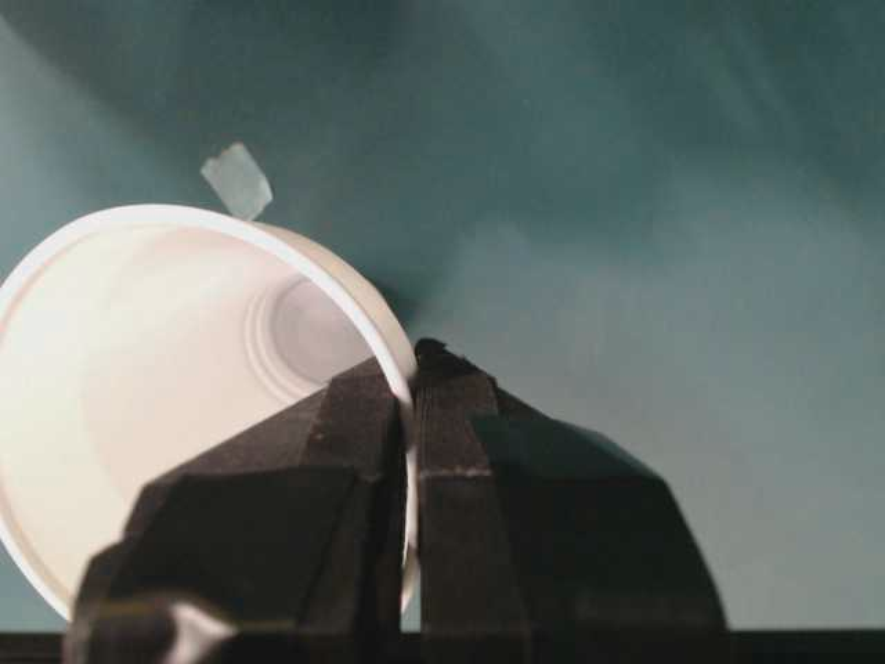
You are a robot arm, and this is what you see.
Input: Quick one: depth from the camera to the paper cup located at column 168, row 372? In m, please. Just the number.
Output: 0.157
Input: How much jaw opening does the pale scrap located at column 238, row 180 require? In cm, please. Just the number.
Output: 1.6
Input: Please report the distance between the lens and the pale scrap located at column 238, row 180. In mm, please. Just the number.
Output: 196
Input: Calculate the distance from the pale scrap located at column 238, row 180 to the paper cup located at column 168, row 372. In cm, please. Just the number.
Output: 5.8
